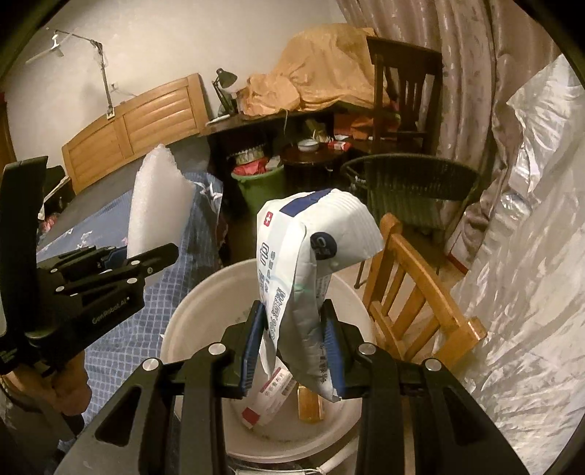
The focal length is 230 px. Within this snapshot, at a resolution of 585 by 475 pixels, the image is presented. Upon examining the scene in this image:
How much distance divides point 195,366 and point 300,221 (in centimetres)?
6.7

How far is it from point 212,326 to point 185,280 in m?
0.109

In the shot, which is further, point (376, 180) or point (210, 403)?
point (376, 180)

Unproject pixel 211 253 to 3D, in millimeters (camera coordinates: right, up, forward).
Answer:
(-198, -11, 531)

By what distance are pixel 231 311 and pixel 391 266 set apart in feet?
0.963

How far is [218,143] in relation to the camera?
119.9cm

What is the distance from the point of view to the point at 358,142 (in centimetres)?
108.3

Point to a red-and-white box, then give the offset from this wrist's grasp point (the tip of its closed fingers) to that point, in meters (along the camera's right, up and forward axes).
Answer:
[267,402], offset (-0.040, -0.208, 0.167)

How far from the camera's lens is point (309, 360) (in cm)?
10.4

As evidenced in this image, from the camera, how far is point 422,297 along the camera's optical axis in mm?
296

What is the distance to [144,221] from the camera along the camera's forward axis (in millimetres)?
141

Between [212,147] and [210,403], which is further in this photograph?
[212,147]

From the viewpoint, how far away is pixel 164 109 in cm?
136.2

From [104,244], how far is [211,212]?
378 millimetres

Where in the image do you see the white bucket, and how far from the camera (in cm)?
(190, 314), 27.7 cm

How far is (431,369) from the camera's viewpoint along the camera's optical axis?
59 millimetres

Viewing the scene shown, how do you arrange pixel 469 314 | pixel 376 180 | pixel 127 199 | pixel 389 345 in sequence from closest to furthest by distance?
pixel 469 314
pixel 389 345
pixel 376 180
pixel 127 199

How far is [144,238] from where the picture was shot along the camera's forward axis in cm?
14.6

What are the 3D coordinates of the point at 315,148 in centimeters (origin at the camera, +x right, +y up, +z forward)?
(10.9, 46.0, 95.5)
